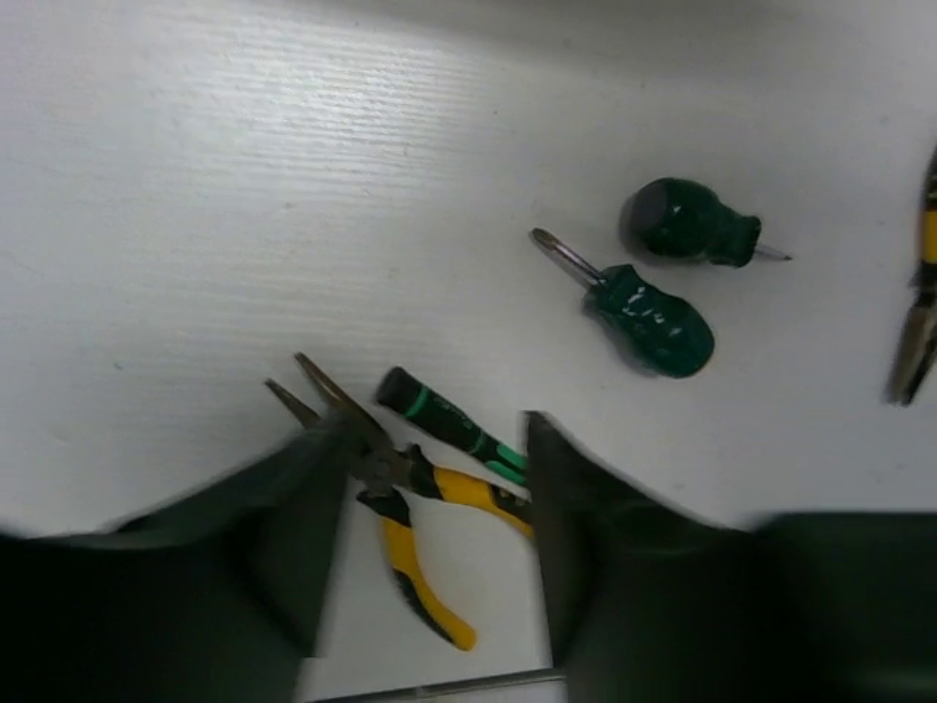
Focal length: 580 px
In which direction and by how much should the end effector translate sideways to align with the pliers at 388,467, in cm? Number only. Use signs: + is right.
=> -2.4
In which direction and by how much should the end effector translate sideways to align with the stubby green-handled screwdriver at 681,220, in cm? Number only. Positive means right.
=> 9.8
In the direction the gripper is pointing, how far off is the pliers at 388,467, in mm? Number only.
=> 37
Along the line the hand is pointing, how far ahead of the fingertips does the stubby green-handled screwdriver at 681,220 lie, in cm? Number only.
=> 11.4
